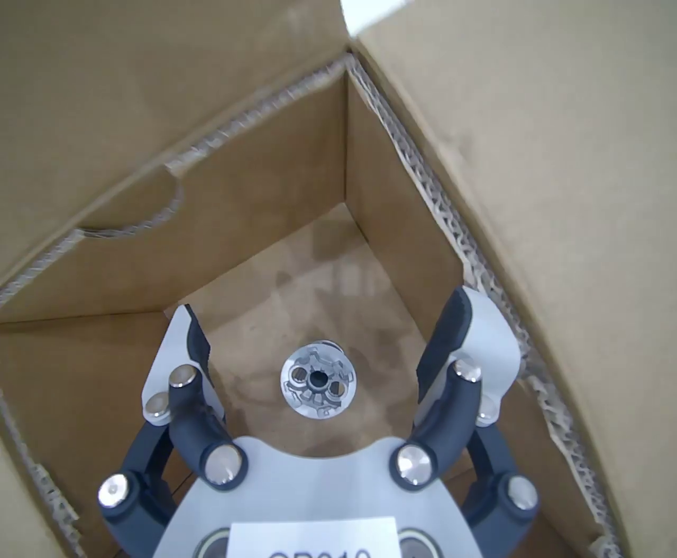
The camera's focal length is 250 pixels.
| farther target (the box seen at (255, 223), the point at (62, 87)) | the box seen at (255, 223) |
| camera-nearest of the metal cylinder seen at (318, 381) and the point at (278, 243) | the metal cylinder seen at (318, 381) |
| less depth (the point at (325, 370) vs the point at (233, 108)) | the point at (233, 108) |
| the box seen at (255, 223)–the metal cylinder seen at (318, 381) distance | 131 millimeters |
